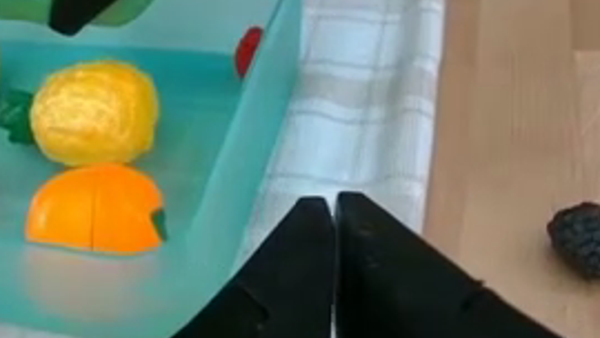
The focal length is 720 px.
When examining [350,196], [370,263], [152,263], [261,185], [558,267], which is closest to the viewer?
[370,263]

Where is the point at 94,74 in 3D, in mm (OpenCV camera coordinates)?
(-86, -40, 295)

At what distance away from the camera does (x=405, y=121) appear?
319 millimetres

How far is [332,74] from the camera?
35.4 cm

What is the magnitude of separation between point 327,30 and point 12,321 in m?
0.212

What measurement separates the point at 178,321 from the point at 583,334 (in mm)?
137

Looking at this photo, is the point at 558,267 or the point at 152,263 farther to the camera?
the point at 558,267

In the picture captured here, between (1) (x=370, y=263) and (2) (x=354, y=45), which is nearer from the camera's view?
(1) (x=370, y=263)

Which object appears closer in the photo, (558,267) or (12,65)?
(558,267)

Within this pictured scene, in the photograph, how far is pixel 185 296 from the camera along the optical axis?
0.237m

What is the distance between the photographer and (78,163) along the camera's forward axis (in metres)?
0.293

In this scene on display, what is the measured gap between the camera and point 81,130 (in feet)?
0.924

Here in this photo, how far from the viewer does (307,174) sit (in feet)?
1.011

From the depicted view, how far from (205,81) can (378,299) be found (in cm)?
29.6

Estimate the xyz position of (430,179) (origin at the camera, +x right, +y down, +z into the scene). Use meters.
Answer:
(0.054, 0.004, 0.308)

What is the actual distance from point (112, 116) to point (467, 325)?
23.7cm

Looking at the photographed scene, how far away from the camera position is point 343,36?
0.374m

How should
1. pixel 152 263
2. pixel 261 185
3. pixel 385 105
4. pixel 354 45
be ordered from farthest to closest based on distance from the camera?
pixel 354 45, pixel 385 105, pixel 261 185, pixel 152 263

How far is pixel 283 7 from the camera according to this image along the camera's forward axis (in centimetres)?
28.7

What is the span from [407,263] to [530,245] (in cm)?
21.3

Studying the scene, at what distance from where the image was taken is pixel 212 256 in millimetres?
246

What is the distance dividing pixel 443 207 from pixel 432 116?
4.6 centimetres

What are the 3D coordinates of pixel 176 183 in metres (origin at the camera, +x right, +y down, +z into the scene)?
(-0.054, 0.006, 0.313)
